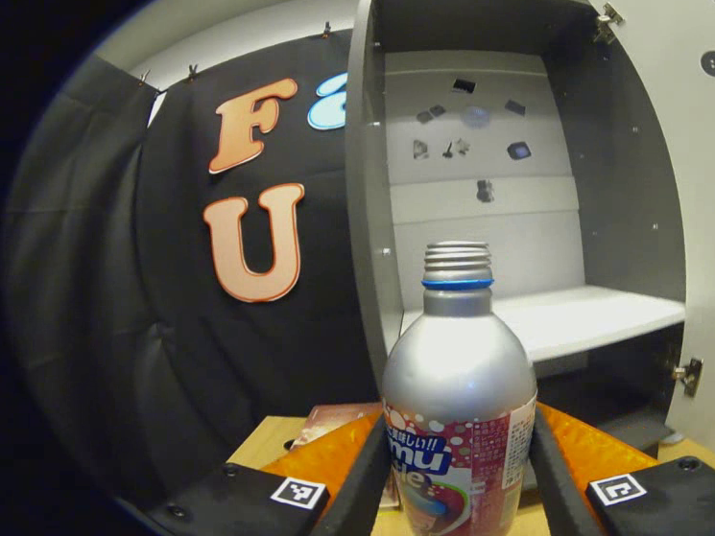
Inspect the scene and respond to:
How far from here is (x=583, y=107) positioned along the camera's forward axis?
371 mm

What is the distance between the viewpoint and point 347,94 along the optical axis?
0.25 meters

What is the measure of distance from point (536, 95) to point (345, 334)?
790 mm

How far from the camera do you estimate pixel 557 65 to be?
41.1 cm

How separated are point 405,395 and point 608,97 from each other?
54.8 cm

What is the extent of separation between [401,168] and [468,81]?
275mm

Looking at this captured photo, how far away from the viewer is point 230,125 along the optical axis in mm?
847

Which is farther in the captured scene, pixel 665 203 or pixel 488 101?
pixel 488 101

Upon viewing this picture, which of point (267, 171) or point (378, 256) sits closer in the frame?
point (378, 256)

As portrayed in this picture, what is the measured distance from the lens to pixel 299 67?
82.4cm

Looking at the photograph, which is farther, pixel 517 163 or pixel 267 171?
pixel 267 171

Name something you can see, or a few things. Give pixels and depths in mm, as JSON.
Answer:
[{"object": "cabinet shelf", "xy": [584, 315], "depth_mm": 280}, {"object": "open cabinet", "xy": [368, 210], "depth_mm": 256}, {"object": "silver bottle", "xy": [460, 401], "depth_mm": 89}]

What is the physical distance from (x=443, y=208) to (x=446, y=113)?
231mm

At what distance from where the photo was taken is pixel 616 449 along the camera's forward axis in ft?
0.20

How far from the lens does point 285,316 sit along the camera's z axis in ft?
2.63

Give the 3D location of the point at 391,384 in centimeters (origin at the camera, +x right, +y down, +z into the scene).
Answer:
(1.0, 5.0, 10.9)

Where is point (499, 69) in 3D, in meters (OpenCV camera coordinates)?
(0.265, -0.509, 0.491)

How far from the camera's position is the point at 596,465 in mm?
59
